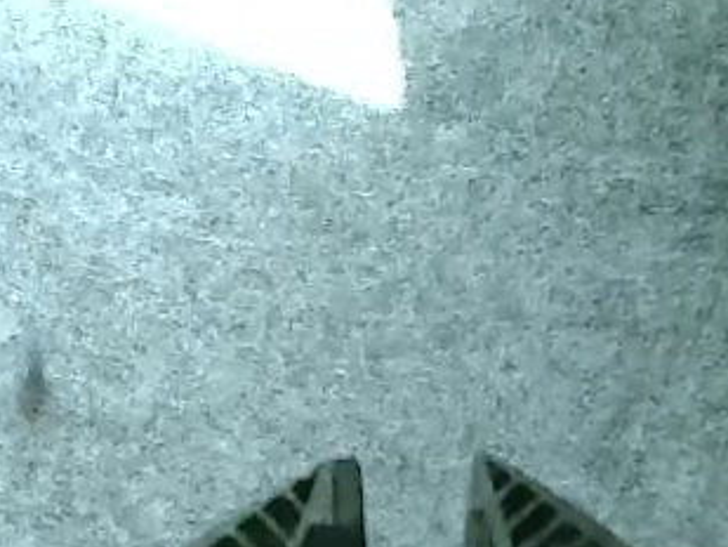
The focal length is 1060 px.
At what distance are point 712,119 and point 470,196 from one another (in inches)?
2.16

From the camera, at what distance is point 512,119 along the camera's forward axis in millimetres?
236

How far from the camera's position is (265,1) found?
24.7cm

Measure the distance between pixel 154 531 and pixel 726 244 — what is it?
153 mm

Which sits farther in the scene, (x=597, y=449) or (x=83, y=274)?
(x=83, y=274)

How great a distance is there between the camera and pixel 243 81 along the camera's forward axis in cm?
25.0

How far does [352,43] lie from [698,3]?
0.076m

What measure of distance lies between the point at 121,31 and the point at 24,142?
36 mm

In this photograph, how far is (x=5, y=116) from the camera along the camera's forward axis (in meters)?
0.264

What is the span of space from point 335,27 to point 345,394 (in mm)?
85

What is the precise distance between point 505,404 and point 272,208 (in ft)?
0.233

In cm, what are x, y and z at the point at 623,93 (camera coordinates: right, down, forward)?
(5.6, -3.9, 23.0)

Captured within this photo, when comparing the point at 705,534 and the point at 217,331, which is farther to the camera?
the point at 217,331

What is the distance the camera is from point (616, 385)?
236 millimetres

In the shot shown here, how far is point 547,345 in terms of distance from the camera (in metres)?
0.239

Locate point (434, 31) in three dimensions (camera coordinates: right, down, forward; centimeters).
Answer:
(1.6, -5.4, 23.8)

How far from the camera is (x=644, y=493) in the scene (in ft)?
0.773

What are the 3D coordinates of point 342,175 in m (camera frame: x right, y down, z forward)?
(-0.005, -0.022, 0.246)

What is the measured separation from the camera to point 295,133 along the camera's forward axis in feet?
0.814

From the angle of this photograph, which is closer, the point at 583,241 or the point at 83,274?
the point at 583,241

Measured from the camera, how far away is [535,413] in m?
0.240
